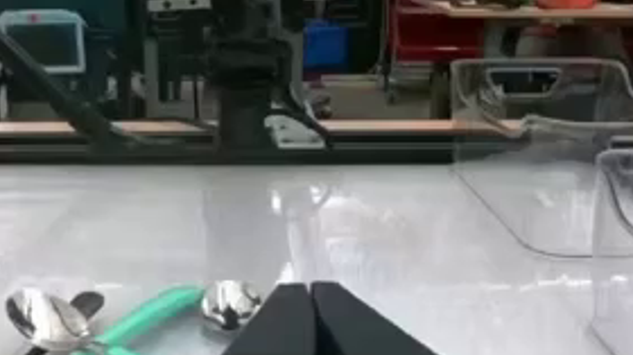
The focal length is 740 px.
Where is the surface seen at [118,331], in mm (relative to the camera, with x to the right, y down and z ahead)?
(-114, 89, 412)

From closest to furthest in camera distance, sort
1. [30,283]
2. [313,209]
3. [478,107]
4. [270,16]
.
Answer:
[30,283] → [270,16] → [313,209] → [478,107]

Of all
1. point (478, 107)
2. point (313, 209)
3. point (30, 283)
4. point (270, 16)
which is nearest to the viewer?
point (30, 283)

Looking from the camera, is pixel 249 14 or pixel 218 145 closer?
pixel 249 14

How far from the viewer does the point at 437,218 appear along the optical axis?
633mm

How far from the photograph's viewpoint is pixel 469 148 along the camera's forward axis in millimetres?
764

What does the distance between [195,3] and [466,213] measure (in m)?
0.292

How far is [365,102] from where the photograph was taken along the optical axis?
4.242 meters

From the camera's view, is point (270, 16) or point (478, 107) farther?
point (478, 107)

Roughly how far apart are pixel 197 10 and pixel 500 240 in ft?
1.000

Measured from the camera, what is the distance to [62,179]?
685 mm

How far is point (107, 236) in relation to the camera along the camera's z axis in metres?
0.570

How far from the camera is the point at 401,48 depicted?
4359 mm

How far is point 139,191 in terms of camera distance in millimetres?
667

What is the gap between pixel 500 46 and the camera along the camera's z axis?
3424mm

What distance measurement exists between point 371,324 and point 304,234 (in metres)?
0.502

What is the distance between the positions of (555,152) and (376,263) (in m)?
0.225

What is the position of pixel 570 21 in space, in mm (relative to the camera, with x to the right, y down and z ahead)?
(1014, -629, 3094)

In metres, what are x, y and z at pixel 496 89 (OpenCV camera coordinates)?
(0.169, -0.084, 0.727)

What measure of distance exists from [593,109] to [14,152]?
576 millimetres

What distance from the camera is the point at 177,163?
2.422ft

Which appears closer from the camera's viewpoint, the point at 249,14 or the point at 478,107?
the point at 249,14

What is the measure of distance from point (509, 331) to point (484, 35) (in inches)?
123.49
